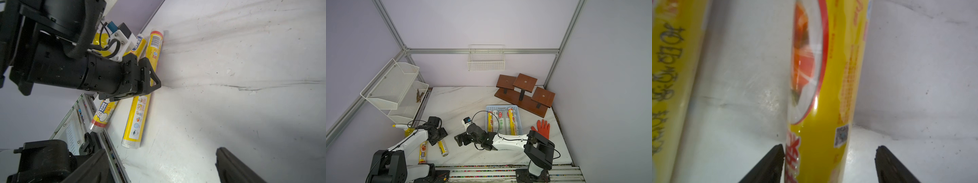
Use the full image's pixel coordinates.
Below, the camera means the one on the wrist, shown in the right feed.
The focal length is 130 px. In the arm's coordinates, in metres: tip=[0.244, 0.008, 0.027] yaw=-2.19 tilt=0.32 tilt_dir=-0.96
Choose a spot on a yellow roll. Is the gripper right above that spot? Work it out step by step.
Yellow roll: pixel (826, 66)
Going straight down, the gripper lands at: (832, 152)
Error right in the picture ~ -0.005 m
Error up in the picture ~ 0.062 m
Picture right, in the arm's axes = (cos(yaw), sin(yaw)) = (cos(-2.19), sin(-2.19)) = (-0.580, -0.814)
Picture up, in the arm's axes = (-sin(yaw), cos(yaw)) = (0.814, -0.580)
Move = error right * picture right + error up * picture up = -0.005 * (-0.580, -0.814) + 0.062 * (0.814, -0.580) = (0.053, -0.032) m
New position = tip + move = (0.244, 0.008) + (0.053, -0.032) = (0.297, -0.024) m
Length of the move = sqrt(0.053**2 + (-0.032)**2) = 0.062 m
Lined up (within 0.02 m)? 0.062 >= 0.02, so no
